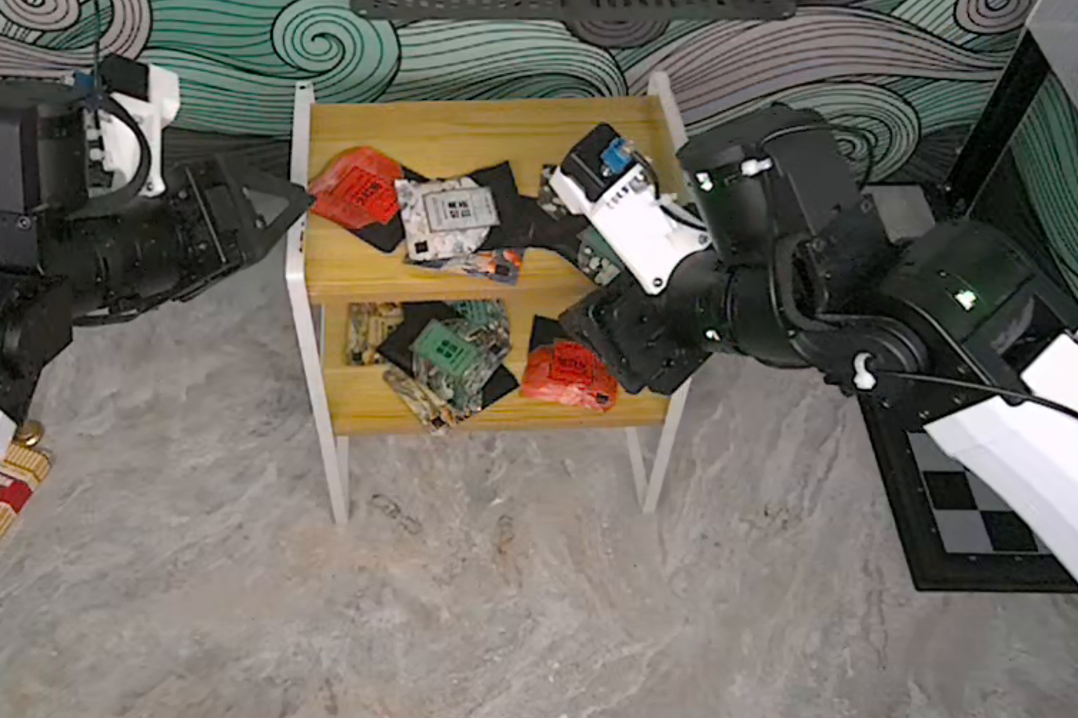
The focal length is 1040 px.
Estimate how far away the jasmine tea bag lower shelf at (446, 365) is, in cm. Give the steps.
True span ~ 10.6 cm
Edges: (383, 365), (509, 365)
Span in pixels = 509 - 383 = 126 px
Depth = focal length * true span / span in pixels = 1040 * 10.6 / 126 = 87.5 cm
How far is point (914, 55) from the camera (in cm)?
114.6
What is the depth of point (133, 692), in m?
0.86
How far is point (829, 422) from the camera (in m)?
1.03
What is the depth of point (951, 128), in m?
1.22
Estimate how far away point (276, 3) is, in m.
1.10
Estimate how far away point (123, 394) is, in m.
1.06
